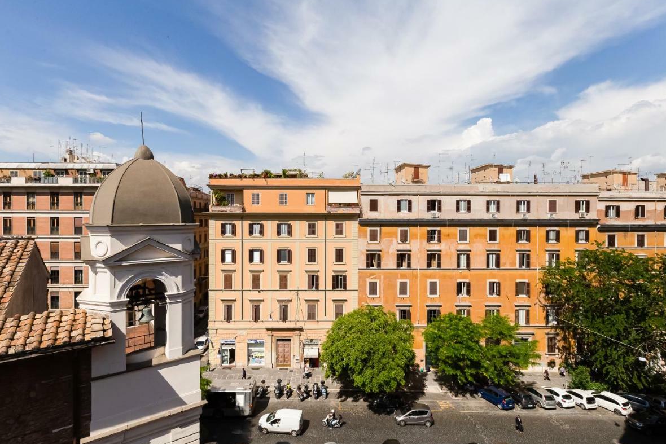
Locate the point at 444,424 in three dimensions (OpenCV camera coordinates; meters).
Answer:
(8.15, 14.83, 24.94)

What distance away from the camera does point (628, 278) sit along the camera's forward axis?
93.2 feet

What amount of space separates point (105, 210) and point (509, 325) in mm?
30923

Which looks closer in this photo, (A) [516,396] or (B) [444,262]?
(A) [516,396]

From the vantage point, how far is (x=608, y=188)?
39020mm

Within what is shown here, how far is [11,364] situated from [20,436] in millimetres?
1788

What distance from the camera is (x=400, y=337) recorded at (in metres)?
27.5

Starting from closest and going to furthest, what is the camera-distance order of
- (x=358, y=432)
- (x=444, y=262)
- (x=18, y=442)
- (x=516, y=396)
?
(x=18, y=442), (x=358, y=432), (x=516, y=396), (x=444, y=262)

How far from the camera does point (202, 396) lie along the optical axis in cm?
2433

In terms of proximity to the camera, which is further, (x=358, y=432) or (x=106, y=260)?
(x=358, y=432)

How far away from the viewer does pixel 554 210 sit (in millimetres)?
34511

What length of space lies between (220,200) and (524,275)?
31.3m

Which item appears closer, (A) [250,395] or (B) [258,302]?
(A) [250,395]

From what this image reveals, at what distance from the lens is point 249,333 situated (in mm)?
34434

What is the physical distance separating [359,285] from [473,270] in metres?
11.4

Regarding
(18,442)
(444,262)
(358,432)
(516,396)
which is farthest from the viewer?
(444,262)

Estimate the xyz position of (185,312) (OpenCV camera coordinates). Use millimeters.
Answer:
(-4617, 2863, 10788)

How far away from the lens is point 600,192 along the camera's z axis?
3552cm

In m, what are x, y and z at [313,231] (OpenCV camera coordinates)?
(-1.95, 0.99, 34.46)

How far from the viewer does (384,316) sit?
2852cm

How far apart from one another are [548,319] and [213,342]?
3356 centimetres

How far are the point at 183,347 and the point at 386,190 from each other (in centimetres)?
2700

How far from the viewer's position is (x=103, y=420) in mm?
8939
